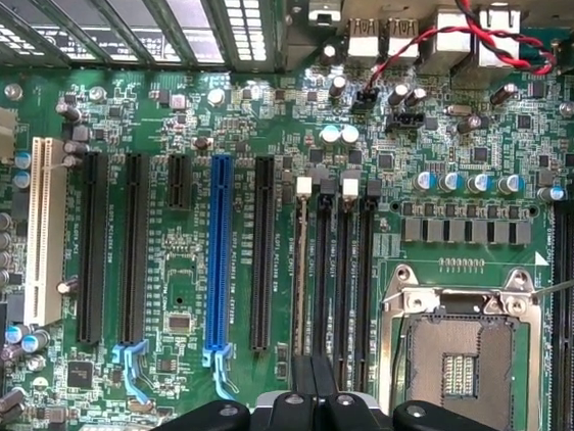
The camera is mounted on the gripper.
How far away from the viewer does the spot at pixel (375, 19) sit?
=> Looks like 18.2 cm.
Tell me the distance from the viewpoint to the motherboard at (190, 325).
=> Estimated at 19.4 cm.
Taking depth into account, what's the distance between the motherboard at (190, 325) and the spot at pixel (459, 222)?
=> Approximately 13.8 cm.
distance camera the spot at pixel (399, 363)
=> I'd say 19.2 cm.
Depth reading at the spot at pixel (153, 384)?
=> 19.3 cm or so.
